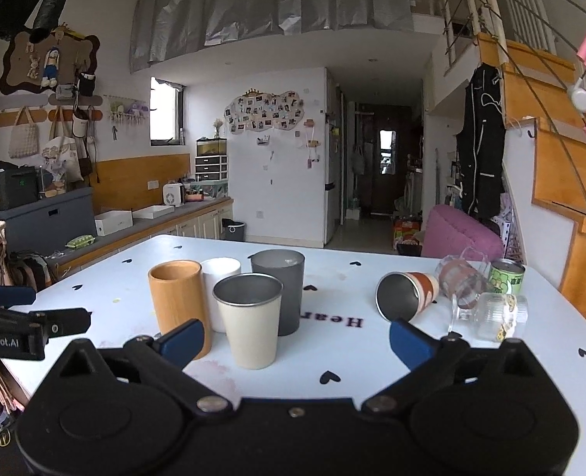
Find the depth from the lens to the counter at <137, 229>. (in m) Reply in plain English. The camera is 1.79 m from the counter at <137, 229>.
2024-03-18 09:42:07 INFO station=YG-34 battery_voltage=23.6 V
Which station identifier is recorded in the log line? YG-34
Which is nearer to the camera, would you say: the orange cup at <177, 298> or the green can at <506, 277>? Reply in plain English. the orange cup
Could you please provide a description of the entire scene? A black gripper with blue pads faces a white table decorated with dark heart shapes, on which several cups, a can and clear glass vessels have been placed. Behind the table is a room with a long counter along the left wall, bags hanging above it, and a corridor leading to a door. Wooden stairs rise on the right, near a pink upholstered item.
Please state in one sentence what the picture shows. The picture shows a robotic gripper in front of a white table holding assorted cups and glass vessels in an indoor living space.
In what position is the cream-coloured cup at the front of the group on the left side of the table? It is standing upright.
